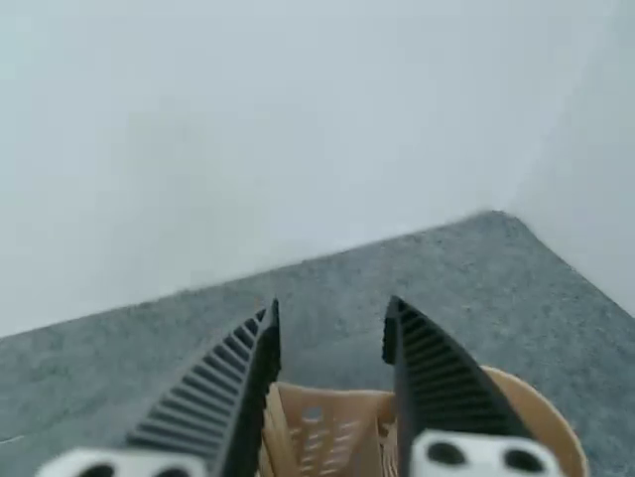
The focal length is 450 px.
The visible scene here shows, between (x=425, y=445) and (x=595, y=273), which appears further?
(x=595, y=273)

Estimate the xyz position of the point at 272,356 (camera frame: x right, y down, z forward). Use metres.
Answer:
(-0.011, 0.031, 0.118)

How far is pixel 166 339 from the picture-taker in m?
0.418

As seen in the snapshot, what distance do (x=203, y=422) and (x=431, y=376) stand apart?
0.154ft

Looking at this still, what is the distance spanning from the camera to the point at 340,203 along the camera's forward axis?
0.494 meters

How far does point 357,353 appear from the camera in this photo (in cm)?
44.5

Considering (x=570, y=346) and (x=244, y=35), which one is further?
(x=570, y=346)

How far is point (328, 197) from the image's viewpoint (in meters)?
0.476

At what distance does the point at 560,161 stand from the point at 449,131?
0.647ft

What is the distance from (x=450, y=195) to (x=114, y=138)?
429 mm

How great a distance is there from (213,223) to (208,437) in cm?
34.8

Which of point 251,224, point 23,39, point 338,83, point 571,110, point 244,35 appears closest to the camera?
point 23,39

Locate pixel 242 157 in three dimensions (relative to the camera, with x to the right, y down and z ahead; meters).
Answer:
(-0.063, -0.070, 0.385)

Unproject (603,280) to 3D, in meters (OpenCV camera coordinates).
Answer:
(0.378, 0.054, 0.590)

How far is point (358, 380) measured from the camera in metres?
0.421

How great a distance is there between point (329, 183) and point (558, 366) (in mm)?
311

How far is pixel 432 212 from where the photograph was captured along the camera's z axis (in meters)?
0.603

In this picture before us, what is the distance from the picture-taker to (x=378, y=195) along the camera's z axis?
0.519 meters

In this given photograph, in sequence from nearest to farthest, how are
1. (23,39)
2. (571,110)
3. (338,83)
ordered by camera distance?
(23,39)
(338,83)
(571,110)

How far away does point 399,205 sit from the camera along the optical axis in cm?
55.3

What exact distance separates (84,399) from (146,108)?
0.235m

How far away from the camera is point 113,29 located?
0.897 ft

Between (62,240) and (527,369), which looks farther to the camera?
(527,369)
